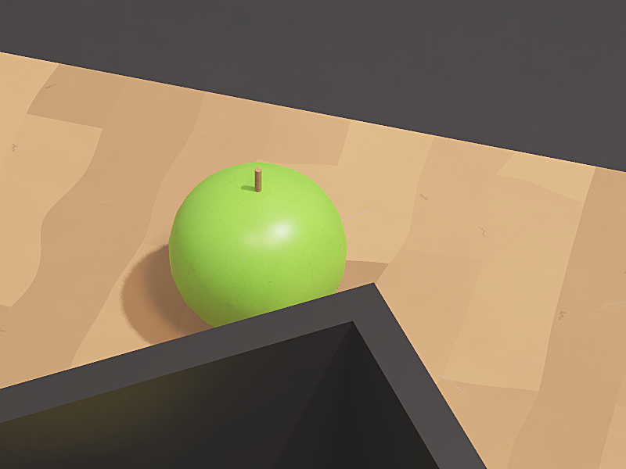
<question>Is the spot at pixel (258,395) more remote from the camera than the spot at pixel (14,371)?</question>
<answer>No</answer>
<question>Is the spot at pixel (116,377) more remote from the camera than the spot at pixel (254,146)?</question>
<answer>No</answer>
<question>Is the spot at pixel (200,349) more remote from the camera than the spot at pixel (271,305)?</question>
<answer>No</answer>
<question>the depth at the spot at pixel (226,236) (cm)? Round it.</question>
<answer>Roughly 72cm</answer>
